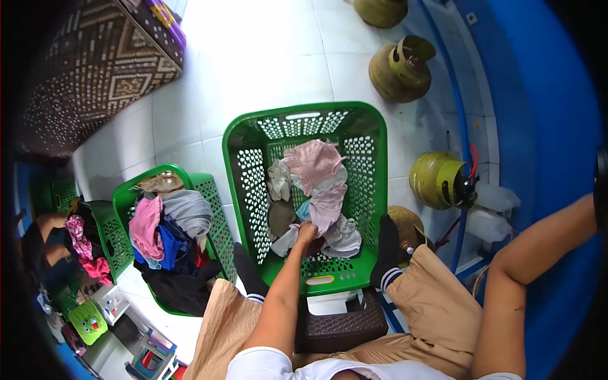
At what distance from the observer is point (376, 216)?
57.0 cm

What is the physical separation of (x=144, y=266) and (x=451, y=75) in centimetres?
149.6

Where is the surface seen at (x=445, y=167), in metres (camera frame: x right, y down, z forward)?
(0.501, -0.089, 0.609)

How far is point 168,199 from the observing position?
0.468 m

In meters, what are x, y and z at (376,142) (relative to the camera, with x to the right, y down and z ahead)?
(0.183, -0.136, 0.523)

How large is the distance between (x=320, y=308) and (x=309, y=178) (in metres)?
0.661

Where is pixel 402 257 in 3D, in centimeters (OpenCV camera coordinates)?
(32.8, 24.0, 62.6)

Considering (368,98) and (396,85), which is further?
(368,98)

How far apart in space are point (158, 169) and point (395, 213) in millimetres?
821

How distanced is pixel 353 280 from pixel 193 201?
53.3 cm

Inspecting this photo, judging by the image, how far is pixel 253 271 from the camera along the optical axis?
1.668ft

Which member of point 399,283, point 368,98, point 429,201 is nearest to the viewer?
point 399,283

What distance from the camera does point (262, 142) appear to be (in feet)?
2.350

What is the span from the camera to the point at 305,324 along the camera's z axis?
451 mm

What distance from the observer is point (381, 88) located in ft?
2.083

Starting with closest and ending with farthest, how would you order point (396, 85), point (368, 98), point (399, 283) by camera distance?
point (399, 283)
point (396, 85)
point (368, 98)

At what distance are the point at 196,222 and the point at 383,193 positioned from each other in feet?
1.701

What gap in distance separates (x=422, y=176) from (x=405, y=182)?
152 mm

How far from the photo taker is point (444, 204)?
638mm

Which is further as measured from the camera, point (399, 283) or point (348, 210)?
point (348, 210)

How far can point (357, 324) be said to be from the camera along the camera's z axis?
44.0cm

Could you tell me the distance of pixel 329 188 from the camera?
769 mm

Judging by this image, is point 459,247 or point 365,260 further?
point 459,247
